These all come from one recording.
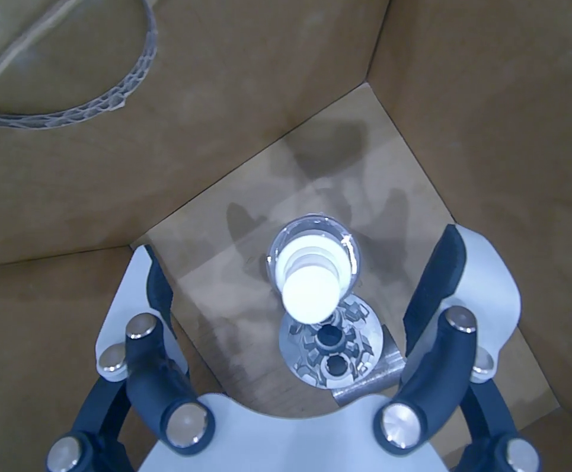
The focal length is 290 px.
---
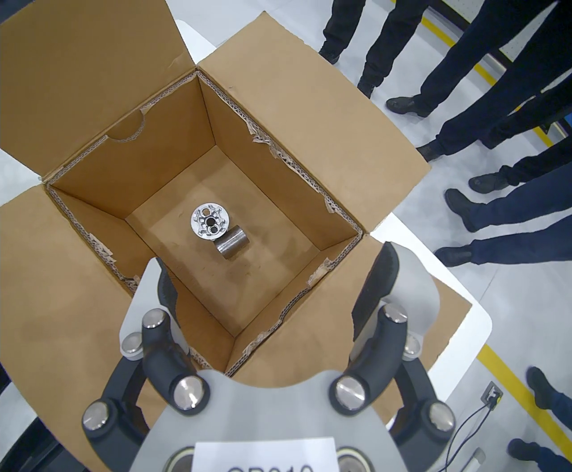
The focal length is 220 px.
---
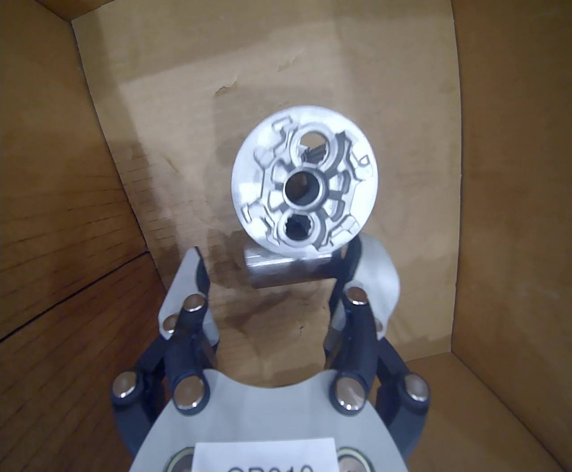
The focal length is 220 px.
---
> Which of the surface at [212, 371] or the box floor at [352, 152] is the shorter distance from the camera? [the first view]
the box floor at [352, 152]
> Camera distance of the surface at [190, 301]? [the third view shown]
3.2 inches
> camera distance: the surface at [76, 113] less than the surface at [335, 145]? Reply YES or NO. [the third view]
NO
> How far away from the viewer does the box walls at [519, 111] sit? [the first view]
3.4 inches
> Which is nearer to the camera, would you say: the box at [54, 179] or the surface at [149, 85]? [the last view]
the box at [54, 179]
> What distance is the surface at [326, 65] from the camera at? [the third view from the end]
5.4 inches
